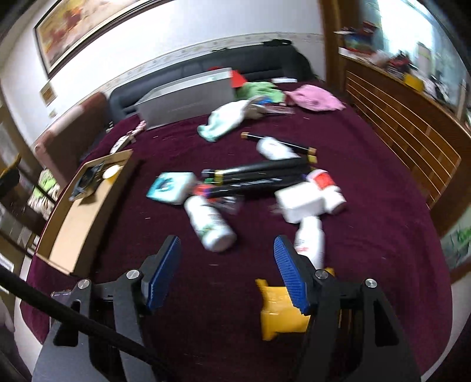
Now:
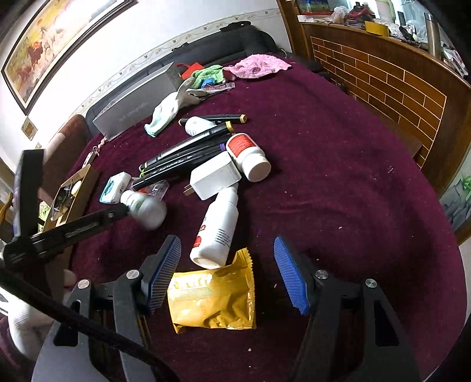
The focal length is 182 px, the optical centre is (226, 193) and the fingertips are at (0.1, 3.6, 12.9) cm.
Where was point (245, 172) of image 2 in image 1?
[327, 206]
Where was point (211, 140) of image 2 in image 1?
[295, 169]
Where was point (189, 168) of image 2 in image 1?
[273, 189]
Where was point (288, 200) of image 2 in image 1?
[353, 234]
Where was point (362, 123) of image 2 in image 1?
[400, 180]
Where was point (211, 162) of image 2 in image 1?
[301, 190]
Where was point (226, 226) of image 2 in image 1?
[323, 250]
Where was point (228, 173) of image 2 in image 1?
[316, 203]
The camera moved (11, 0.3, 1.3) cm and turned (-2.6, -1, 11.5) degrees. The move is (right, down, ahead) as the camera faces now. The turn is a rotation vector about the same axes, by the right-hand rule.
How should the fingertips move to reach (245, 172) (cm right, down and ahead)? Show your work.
Match in image 1: (327, 206)
Lens distortion: too large to triangulate
Depth ≈ 18.3 cm
Right of the camera = (x − centre x) × depth / focal length = (245 − 226) × 18.3 / 182 = 1.9 cm
Down from the camera = (y − centre y) × depth / focal length = (172 − 193) × 18.3 / 182 = -2.1 cm
Offset = (right, down, depth) − fingertips = (1.9, -2.1, 18.3) − (0.1, 3.6, 12.9) = (1.8, -5.7, 5.4) cm
If I closed now, would that point be between the fingertips? no
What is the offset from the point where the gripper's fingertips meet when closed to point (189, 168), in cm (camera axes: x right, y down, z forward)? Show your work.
Match in image 1: (273, 189)
Lens distortion: small
Corrected for the turn = (273, 189) rotated by (2.6, 1, -11.5) degrees = (274, 171)
Shift in x = 274 − 189 = 85 px
Pixels from centre = 274 − 226 = 48 px
Depth = (focal length × move right − pixels from centre × move ahead) / shift = (182 × 11 − 48 × 1.3) / 85 = (2002 − 62.4) / 85 = 1939.6 / 85 = 22.8 cm
Right of the camera = (x − centre x) × depth / focal length = (189 − 226) × 22.8 / 182 = -4.6 cm
Down from the camera = (y − centre y) × depth / focal length = (168 − 193) × 22.8 / 182 = -3.1 cm
Offset = (right, down, depth) − fingertips = (-4.6, -3.1, 22.8) − (0.1, 3.6, 12.9) = (-4.7, -6.7, 9.9) cm
If I closed now, would that point be between the fingertips? no
